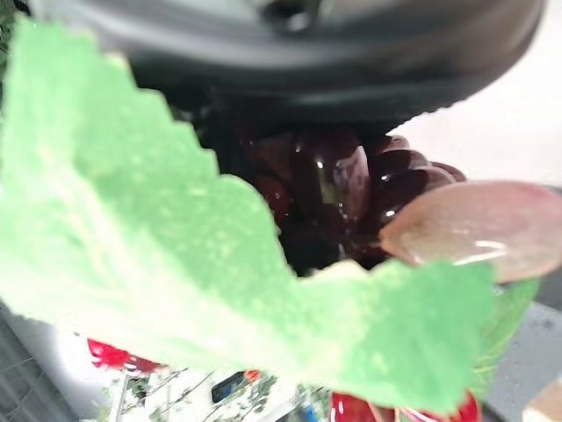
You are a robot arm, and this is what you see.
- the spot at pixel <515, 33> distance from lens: 4.6 cm
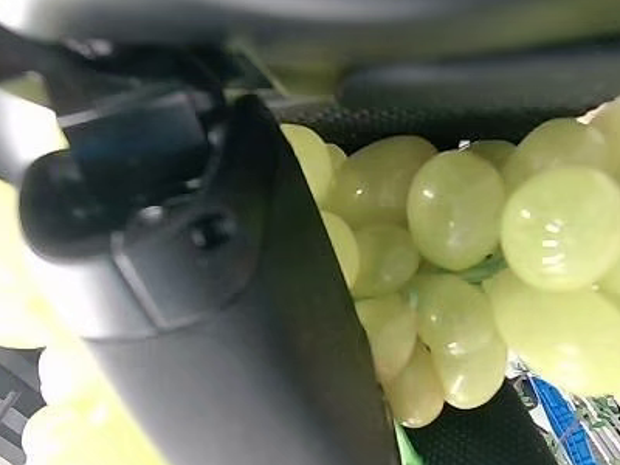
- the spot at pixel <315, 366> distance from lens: 6.2 cm
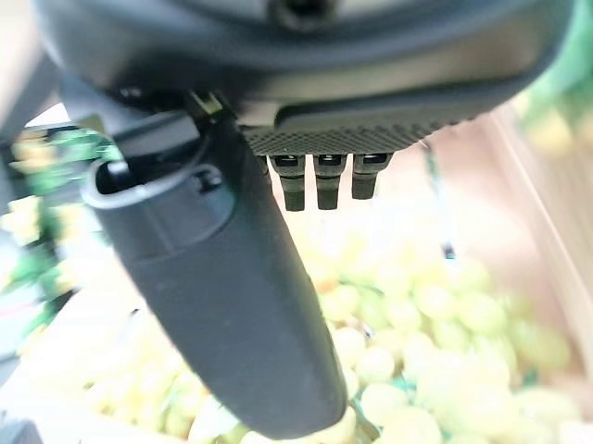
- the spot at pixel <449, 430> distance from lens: 13.5 cm
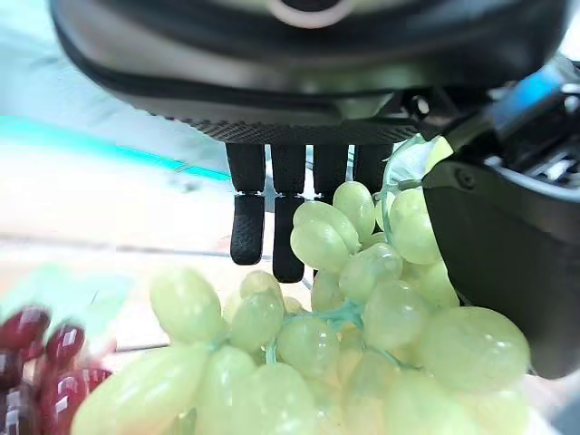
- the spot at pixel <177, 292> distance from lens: 7.2 cm
